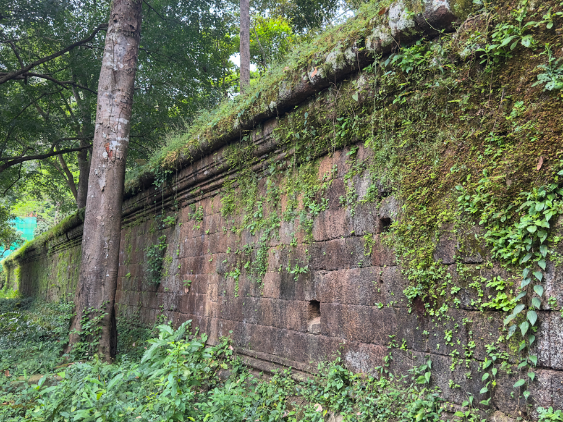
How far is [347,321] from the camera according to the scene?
3192mm

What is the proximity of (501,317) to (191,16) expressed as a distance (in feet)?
34.8

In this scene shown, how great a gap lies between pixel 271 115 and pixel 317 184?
990 millimetres

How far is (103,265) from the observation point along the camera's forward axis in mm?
5658

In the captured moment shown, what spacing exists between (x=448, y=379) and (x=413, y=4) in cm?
243

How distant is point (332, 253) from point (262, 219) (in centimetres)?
113

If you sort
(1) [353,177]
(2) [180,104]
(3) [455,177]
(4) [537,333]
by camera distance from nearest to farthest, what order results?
1. (4) [537,333]
2. (3) [455,177]
3. (1) [353,177]
4. (2) [180,104]

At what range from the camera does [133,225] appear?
7.61 meters

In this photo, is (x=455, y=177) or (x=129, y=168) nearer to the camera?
(x=455, y=177)

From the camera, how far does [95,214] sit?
18.9ft

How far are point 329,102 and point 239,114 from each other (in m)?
1.34

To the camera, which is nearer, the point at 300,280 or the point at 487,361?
the point at 487,361

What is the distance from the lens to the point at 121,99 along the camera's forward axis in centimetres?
608

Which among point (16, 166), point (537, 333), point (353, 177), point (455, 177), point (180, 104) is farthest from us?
point (16, 166)

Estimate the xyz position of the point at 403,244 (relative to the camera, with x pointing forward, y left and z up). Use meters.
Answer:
(2.80, -0.84, -0.23)

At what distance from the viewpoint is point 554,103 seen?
218 cm

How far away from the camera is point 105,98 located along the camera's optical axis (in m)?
6.04

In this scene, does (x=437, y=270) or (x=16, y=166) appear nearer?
(x=437, y=270)

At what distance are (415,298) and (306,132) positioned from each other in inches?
70.7

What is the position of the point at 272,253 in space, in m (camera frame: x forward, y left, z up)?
(4.09, 0.09, -0.42)

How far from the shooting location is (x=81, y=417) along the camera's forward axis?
10.2ft

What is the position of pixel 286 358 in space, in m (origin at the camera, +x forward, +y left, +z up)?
(3.75, -0.04, -1.36)

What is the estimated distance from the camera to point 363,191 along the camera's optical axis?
3195 millimetres
